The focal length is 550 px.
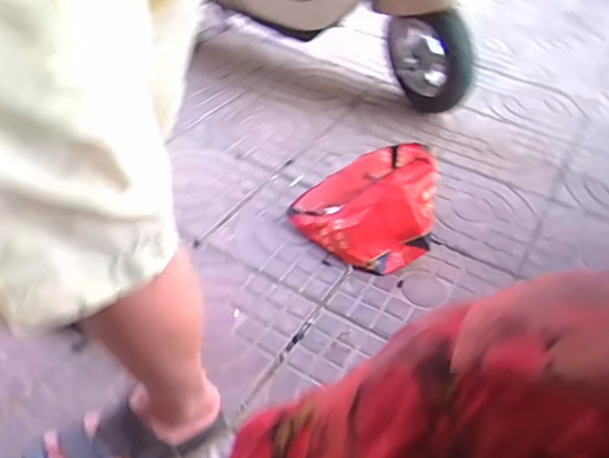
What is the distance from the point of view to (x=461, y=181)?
146.2 cm

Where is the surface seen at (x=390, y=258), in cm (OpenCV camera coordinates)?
(18.3, 6.2, 117.5)

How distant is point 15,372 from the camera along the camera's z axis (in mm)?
963

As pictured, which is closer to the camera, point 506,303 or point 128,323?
point 506,303

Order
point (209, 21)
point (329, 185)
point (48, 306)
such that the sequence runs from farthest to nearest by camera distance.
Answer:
point (209, 21), point (329, 185), point (48, 306)

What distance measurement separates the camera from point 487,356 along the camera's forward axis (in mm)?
193

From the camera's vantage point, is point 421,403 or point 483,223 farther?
point 483,223

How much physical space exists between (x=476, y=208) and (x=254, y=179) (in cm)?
56.4

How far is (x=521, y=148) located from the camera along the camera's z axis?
5.370ft

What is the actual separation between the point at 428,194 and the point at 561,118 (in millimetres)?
1139

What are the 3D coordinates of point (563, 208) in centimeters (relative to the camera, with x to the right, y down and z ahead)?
(66.4, -5.2, 141.8)

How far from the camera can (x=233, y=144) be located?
152.5cm

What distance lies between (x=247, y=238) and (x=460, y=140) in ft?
2.576

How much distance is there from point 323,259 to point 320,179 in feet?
0.972

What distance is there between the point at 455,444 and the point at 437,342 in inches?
1.43

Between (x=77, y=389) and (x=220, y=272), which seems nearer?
(x=77, y=389)

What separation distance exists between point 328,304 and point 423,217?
0.922 feet

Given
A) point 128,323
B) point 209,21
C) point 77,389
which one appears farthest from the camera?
point 209,21

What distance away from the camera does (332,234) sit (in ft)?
3.899

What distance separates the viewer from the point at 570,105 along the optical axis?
2.140m

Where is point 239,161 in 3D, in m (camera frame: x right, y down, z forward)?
(-0.172, -0.179, 1.463)

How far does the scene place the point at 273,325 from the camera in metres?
1.053

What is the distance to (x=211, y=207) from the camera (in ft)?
4.322
